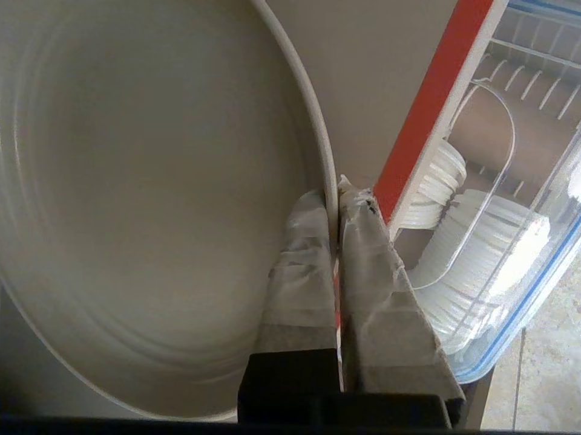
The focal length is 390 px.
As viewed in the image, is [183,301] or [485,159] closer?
[183,301]

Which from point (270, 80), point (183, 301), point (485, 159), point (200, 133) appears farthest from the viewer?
point (485, 159)

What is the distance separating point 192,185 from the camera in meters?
0.154

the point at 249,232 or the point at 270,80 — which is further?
the point at 249,232

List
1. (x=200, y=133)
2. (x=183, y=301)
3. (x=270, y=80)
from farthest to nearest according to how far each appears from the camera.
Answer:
(x=183, y=301), (x=200, y=133), (x=270, y=80)

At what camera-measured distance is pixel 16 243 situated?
0.566ft

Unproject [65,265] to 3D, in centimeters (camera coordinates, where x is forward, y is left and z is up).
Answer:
(17.8, 10.2, -2.2)

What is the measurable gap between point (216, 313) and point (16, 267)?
0.304 feet

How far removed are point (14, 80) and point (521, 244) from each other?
1.044 feet

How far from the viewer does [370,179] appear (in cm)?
13.0

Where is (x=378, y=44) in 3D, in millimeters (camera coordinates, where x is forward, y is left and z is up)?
(122, -28, 55)

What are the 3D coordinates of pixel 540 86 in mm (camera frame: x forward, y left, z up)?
(271, -178, 94)

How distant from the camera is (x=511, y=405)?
592 millimetres

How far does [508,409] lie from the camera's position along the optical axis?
0.597 metres

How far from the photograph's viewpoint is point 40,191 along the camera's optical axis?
174 mm

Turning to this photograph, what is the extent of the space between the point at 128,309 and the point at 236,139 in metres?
0.094

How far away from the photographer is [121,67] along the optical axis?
148 mm

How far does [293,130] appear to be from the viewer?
0.407 ft

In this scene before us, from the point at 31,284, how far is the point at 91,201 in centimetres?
4.5

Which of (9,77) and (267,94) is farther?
(9,77)

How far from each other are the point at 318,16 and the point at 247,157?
0.173 ft

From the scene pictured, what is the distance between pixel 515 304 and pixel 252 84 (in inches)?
10.42

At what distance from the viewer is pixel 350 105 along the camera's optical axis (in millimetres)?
130
